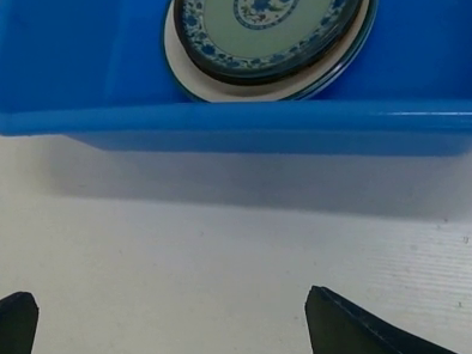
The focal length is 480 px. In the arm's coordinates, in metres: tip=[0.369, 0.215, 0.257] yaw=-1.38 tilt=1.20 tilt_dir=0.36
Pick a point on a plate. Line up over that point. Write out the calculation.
Plate: pixel (260, 13)
Where the gripper would land: (306, 345)
Error right in the picture ≈ -0.004 m
Error up in the picture ≈ 0.255 m
Picture right, in the arm's axes = (cos(yaw), sin(yaw)) = (cos(-1.38), sin(-1.38)) = (0.190, -0.982)
Picture up, in the arm's axes = (-sin(yaw), cos(yaw)) = (0.982, 0.190)
Move = error right × picture right + error up × picture up = -0.004 × (0.190, -0.982) + 0.255 × (0.982, 0.190) = (0.250, 0.052) m
New position = tip + move = (0.369, 0.215) + (0.250, 0.052) = (0.619, 0.267) m
Length of the move = √(0.250² + 0.052²) = 0.255 m
Lined up before moving (within 0.02 m)? 0.255 ≥ 0.02, so no
